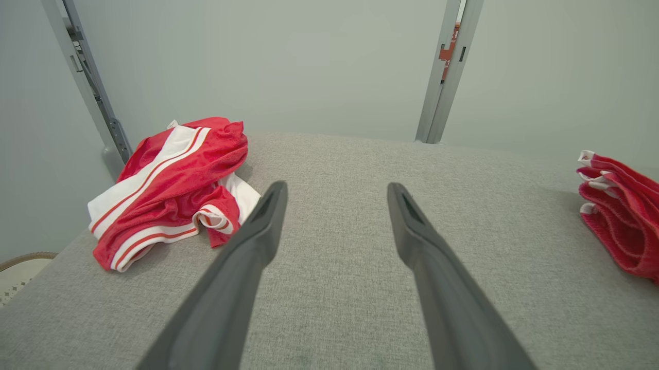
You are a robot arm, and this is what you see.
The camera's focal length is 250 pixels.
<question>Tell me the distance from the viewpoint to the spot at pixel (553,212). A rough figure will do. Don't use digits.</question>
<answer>twenty-eight centimetres</answer>
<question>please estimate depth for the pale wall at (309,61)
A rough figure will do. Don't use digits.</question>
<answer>sixty-six centimetres</answer>
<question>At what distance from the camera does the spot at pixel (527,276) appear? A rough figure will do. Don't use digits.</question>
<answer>twenty-one centimetres</answer>
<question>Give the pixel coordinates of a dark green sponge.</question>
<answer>no dark green sponge in view</answer>
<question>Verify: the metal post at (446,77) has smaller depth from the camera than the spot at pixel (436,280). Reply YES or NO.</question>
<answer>NO</answer>
